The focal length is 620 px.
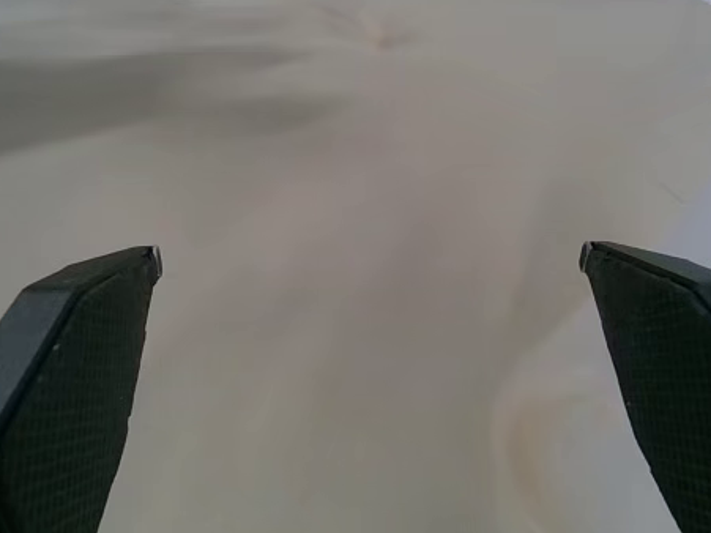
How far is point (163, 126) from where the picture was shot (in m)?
0.338

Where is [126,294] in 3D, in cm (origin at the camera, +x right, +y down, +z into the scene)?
(-3.2, 0.4, 8.8)

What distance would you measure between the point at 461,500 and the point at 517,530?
1.8 cm

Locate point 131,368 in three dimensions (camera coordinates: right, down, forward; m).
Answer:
(-0.032, 0.014, 0.089)

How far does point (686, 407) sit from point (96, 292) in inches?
2.87

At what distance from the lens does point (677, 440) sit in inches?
3.06

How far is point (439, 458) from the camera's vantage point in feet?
0.672

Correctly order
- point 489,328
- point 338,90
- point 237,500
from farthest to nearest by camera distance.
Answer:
point 338,90, point 489,328, point 237,500

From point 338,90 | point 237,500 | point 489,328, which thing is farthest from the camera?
point 338,90

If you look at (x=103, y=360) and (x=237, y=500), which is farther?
(x=237, y=500)

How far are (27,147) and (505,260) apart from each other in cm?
24.1

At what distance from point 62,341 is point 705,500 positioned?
74 millimetres

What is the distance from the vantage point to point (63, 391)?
67 millimetres

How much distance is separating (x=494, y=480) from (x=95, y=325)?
0.520ft

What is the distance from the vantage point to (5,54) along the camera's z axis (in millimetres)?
373

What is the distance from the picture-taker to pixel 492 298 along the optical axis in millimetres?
267

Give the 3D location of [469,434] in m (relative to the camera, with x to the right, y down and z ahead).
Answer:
(0.038, 0.056, 0.213)

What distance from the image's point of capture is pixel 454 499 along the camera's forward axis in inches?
7.66

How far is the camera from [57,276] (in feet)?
0.267

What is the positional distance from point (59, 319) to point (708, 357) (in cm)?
7.3

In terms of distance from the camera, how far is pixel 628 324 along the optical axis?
91mm

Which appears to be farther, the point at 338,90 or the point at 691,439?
the point at 338,90
